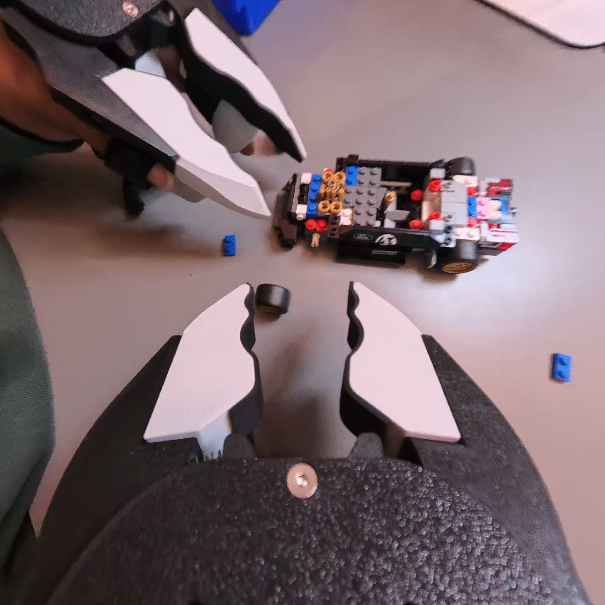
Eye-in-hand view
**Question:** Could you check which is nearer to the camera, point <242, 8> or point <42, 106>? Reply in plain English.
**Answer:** Point <42, 106> is closer to the camera.

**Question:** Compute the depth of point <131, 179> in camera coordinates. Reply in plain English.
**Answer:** About 14.5 centimetres from the camera.

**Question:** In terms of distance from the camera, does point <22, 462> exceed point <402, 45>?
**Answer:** No

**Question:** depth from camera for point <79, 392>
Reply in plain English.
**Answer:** Maybe 17.2 centimetres.

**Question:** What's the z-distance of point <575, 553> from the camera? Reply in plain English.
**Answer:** Approximately 13.5 centimetres.

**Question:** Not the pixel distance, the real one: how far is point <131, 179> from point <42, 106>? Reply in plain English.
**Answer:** It comes to 5.5 centimetres.

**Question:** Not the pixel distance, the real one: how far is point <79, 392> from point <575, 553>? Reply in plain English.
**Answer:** I get 30.8 centimetres.

